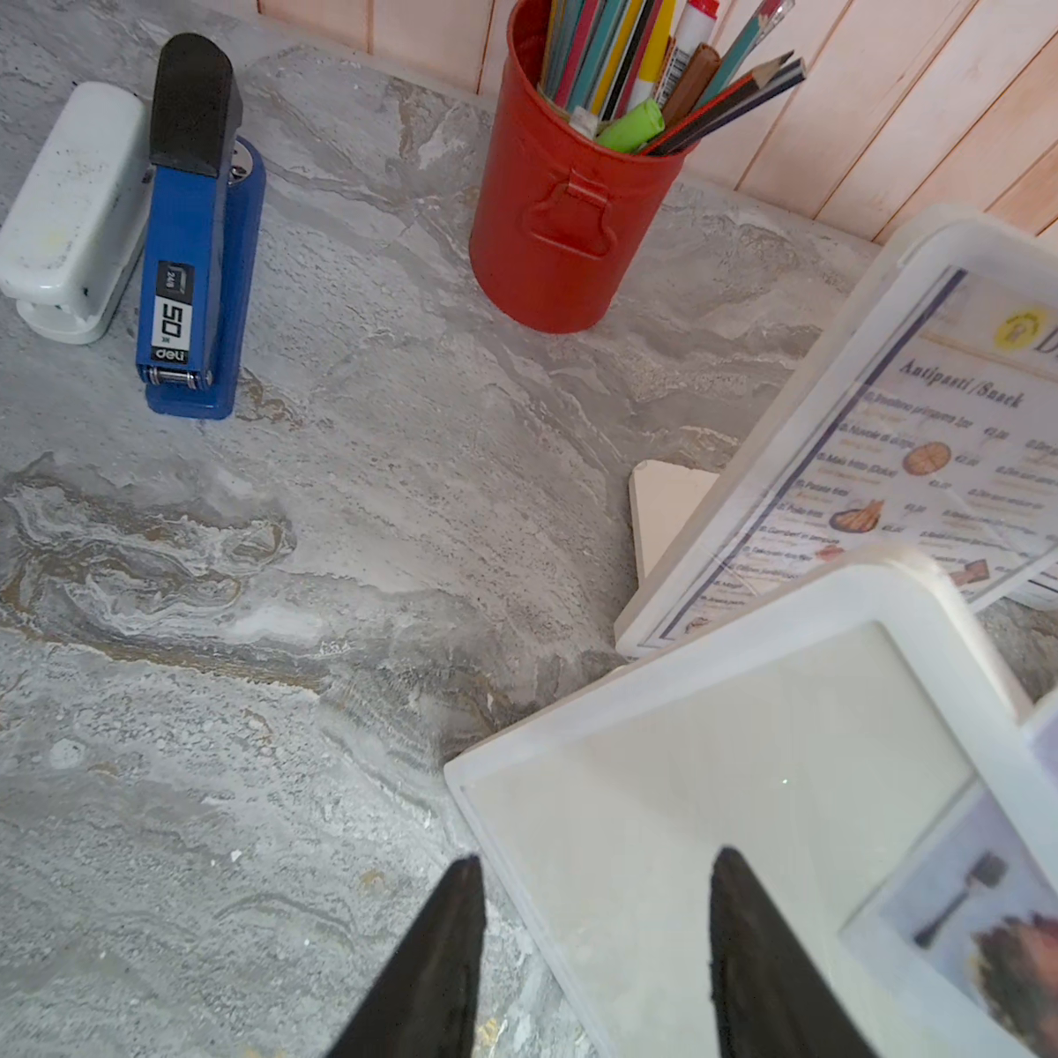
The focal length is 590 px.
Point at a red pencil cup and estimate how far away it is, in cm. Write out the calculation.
Pixel: (572, 200)
Opposite edges: (487, 155), (669, 188)
Size in the image = sqrt((669 - 487)^2 + (188 - 155)^2) = 185 px
Real size ≈ 8.7 cm
Depth = focal length * real size / size in the image = 590 * 8.7 / 185 = 27.7 cm
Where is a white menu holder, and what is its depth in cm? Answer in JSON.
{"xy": [796, 740], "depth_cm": 12.4}
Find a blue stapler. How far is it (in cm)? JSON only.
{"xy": [208, 167], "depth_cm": 24.8}
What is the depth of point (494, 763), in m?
0.22
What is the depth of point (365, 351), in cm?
30.4
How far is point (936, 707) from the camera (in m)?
0.10
